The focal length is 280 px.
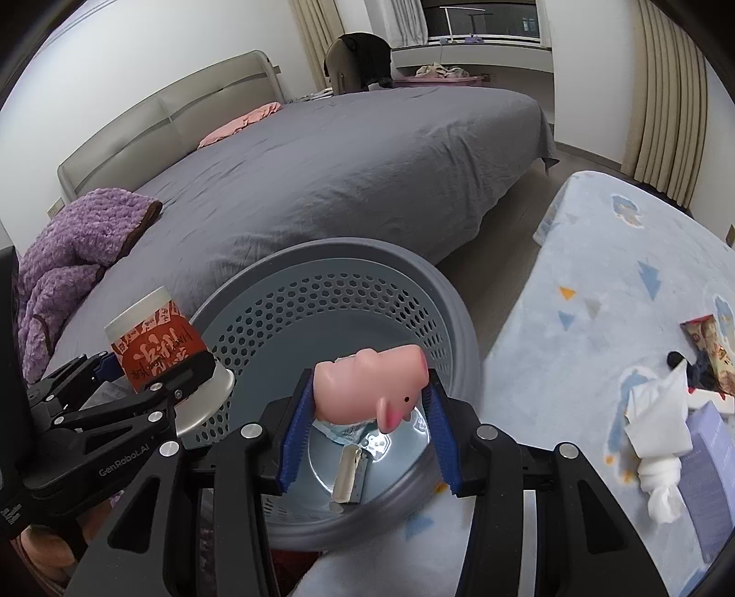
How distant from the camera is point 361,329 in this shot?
340mm

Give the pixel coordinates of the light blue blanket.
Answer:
[619,275]

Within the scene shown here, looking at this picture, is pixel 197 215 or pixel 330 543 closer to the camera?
pixel 330 543

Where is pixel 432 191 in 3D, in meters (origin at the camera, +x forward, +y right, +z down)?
(0.487, 0.120, -0.230)

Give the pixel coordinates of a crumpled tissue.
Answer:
(657,436)

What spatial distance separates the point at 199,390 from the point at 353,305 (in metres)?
0.203

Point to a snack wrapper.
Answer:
(708, 345)

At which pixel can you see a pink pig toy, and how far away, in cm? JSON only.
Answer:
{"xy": [372, 385], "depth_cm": 9.8}

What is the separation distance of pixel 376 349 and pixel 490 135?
1.990 feet

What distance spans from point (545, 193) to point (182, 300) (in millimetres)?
1465

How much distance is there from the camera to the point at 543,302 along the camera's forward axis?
0.633ft

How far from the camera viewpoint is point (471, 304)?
784mm

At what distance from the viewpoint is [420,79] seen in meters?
1.609

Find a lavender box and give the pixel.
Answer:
(711, 459)

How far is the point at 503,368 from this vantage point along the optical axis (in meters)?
0.170

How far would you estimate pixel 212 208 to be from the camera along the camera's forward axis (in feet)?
1.333

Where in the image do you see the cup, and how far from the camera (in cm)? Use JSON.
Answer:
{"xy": [152, 340], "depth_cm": 12.5}

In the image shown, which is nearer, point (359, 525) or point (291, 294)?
point (359, 525)

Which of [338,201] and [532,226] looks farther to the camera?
[532,226]

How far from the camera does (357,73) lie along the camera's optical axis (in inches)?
56.45

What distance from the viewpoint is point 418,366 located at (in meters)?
0.100

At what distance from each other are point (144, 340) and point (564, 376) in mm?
261

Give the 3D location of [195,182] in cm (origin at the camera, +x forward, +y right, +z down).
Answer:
(65.8, -51.8, -39.3)
